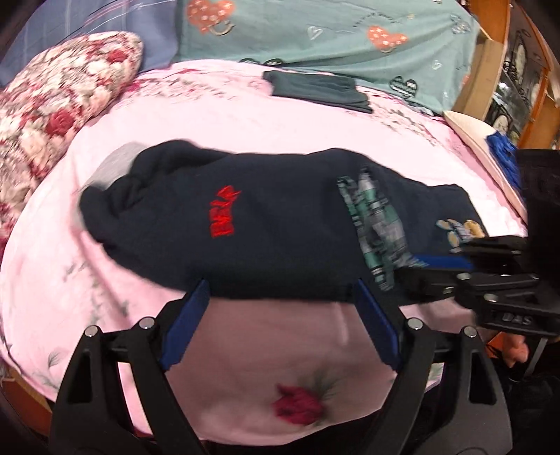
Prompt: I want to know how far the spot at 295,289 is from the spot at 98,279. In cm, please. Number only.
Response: 14.6

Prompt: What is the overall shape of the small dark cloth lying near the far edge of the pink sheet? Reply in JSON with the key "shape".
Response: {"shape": "rectangular"}

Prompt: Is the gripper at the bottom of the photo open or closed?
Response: The gripper is open, with its two fingers spread apart.

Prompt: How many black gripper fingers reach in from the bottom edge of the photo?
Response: There are two black gripper fingers.

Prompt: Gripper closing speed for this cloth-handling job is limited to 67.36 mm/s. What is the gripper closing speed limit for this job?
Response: The gripper closing speed limit is 67.36 mm/s.

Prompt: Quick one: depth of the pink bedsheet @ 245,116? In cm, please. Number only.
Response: 33.2

